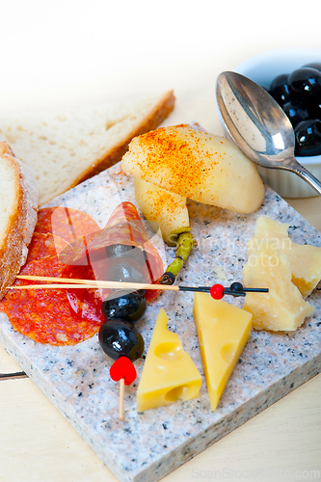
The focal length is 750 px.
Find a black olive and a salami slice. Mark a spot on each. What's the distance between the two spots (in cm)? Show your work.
Black olive: at (120, 339), depth ≈ 34.5 cm
Salami slice: at (117, 235), depth ≈ 37.6 cm
Difference across the image ≈ 4.8 cm
Depth difference = 37.6 − 34.5 = 3.1 cm
Straight-line distance = √(difference across the image² + depth difference²) = √(4.8² + 3.1²) = 5.7 cm
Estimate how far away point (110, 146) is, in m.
0.478
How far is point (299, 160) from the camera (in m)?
0.414
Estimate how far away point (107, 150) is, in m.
0.474
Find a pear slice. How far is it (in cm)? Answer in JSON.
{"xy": [196, 167], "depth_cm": 39.5}
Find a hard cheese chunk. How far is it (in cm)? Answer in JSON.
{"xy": [219, 340], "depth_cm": 34.5}
